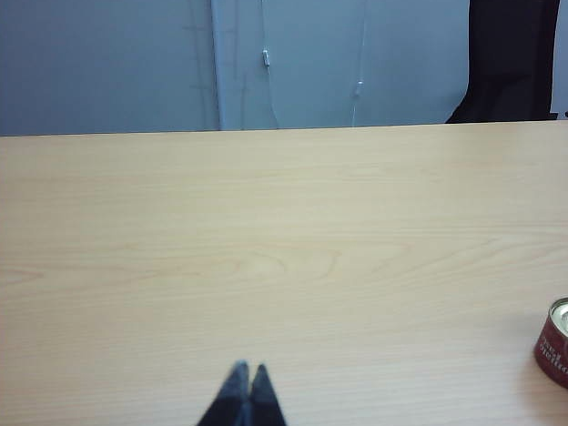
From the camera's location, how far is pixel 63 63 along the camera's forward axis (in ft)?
5.96

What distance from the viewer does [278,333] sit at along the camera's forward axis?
1.034 ft

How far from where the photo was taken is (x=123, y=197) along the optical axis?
512mm

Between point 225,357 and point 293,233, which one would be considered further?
point 293,233

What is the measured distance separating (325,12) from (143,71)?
85.4 centimetres

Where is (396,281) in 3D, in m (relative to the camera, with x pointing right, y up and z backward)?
(0.101, -0.062, -0.368)

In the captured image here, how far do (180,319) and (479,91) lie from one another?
1680 mm

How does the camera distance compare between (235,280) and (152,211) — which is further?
(152,211)

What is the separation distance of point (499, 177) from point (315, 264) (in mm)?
327

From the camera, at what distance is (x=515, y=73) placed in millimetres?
1413

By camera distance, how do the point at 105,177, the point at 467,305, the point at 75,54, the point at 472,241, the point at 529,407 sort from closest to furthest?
the point at 529,407, the point at 467,305, the point at 472,241, the point at 105,177, the point at 75,54

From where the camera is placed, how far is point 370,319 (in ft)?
1.07

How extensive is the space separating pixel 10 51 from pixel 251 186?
1.77 meters

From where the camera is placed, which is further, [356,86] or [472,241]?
[356,86]

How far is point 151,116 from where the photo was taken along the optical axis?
1.99m

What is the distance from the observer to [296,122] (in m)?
2.08

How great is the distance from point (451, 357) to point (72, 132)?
2.08m

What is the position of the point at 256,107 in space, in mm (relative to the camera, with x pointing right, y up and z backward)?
(-135, 514, -2021)

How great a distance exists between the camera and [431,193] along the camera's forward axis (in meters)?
0.52

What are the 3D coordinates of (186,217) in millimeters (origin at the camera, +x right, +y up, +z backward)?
(-111, -5, -470)

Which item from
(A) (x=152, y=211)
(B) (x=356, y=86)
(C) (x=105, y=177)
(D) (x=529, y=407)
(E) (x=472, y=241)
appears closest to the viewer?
(D) (x=529, y=407)

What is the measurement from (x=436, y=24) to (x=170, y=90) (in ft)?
4.13

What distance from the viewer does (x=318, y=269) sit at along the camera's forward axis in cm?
38.3
